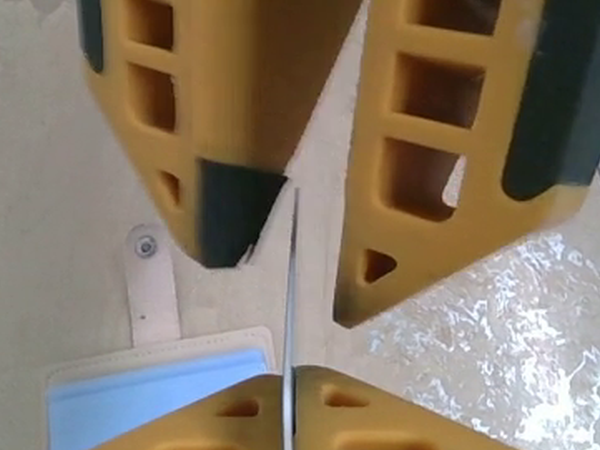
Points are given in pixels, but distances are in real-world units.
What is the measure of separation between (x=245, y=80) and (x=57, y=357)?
242mm

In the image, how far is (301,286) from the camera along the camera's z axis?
0.319m

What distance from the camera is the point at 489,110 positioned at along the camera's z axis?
72 mm

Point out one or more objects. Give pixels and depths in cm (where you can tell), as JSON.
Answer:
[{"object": "thin credit card", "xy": [290, 298]}, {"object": "pale blue card holder", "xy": [147, 389], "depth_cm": 29.1}]

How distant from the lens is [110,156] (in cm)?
35.2

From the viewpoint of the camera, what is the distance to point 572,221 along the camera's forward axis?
0.335 metres

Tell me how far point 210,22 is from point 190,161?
0.021 m

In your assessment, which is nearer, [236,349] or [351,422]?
[351,422]

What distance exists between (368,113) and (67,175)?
0.300m

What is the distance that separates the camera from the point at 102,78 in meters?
0.102

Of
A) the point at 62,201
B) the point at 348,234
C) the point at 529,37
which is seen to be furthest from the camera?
the point at 62,201

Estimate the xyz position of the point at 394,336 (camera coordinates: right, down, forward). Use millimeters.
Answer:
(44, 51, 307)

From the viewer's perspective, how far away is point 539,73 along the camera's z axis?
6.7 cm

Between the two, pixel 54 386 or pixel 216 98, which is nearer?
pixel 216 98

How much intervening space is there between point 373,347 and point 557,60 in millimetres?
250

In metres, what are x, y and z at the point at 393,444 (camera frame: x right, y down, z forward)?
(0.010, 0.024, 0.074)

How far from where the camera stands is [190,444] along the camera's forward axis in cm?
7.4

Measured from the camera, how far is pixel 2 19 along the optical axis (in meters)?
0.399
